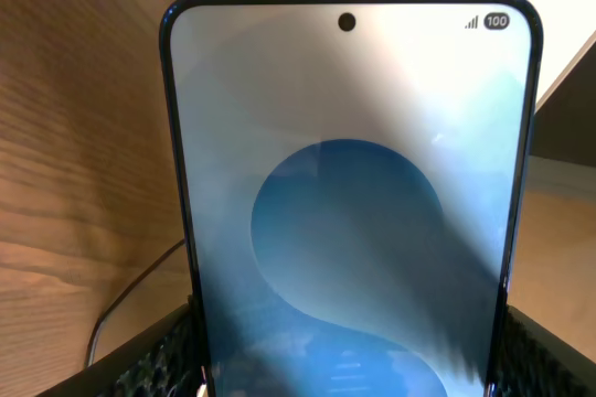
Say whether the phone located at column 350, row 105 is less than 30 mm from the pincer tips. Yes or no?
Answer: no
